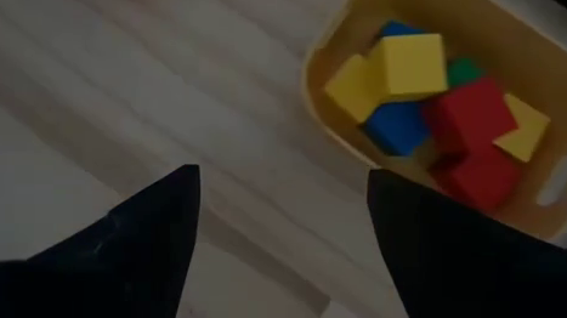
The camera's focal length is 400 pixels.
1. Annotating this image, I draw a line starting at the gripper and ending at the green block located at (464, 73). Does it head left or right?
Right.
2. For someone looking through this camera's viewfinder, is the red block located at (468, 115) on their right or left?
Right.
